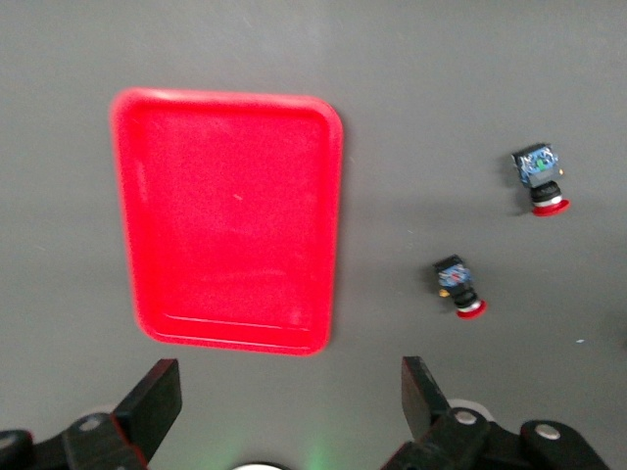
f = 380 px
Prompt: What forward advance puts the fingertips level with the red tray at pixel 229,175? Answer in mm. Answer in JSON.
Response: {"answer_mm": 318}

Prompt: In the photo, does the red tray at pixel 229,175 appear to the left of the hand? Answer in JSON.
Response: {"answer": true}

